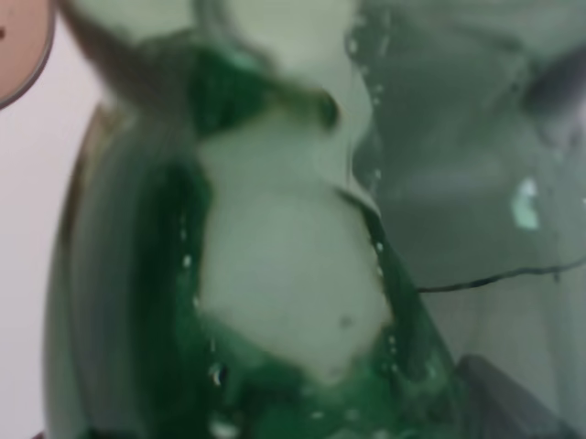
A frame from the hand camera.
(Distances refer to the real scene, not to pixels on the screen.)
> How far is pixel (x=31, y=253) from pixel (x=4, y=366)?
4.5 centimetres.
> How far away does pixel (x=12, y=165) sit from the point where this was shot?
23.0 centimetres.
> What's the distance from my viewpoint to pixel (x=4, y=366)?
21.3 centimetres.
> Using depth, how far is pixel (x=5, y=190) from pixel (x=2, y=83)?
4.4 centimetres.
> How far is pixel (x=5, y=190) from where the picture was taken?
22.6 centimetres.
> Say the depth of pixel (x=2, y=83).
22.9 centimetres.
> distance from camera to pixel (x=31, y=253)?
22.9 centimetres.
